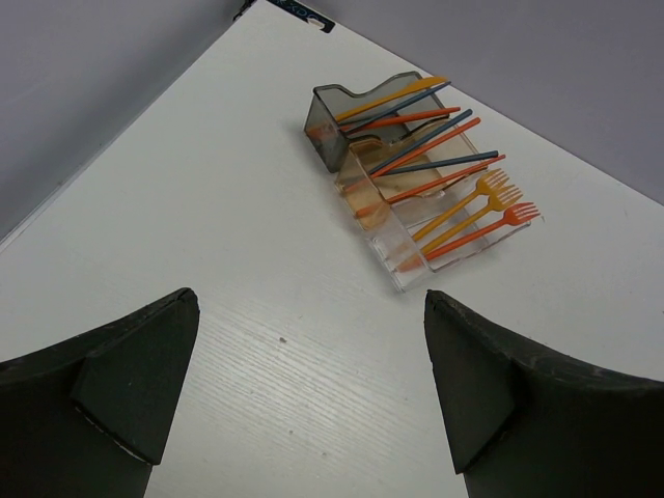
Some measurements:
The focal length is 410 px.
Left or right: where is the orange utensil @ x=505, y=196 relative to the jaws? Right.
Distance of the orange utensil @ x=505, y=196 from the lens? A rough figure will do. I'd say 463 mm.
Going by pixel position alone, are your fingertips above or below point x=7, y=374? In the image, the fingertips are above point x=7, y=374.
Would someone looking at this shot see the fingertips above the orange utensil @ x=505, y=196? No.
